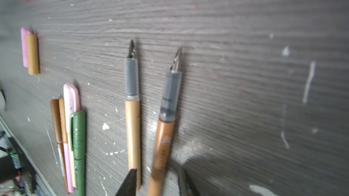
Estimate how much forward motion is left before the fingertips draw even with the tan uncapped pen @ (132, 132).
2.3 cm
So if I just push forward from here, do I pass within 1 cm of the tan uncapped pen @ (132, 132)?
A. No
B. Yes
A
